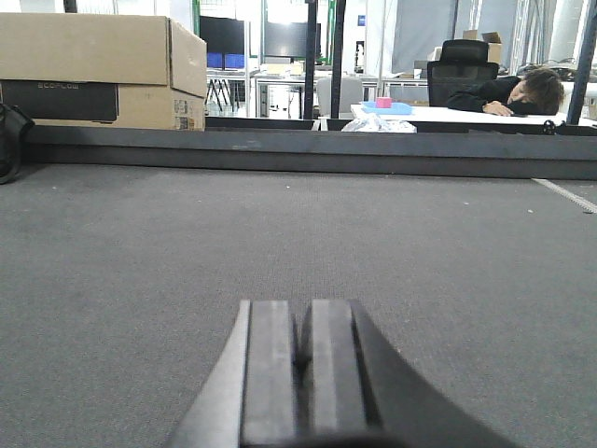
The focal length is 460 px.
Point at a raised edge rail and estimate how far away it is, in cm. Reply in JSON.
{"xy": [298, 150], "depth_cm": 90.5}
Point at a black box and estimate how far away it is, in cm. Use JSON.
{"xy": [59, 102], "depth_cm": 92.6}
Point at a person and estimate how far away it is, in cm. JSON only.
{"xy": [518, 93], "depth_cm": 219.3}
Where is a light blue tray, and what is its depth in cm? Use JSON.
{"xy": [396, 109], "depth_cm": 215.3}
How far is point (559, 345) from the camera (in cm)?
39.2
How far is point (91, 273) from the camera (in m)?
0.496
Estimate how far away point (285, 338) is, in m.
0.094
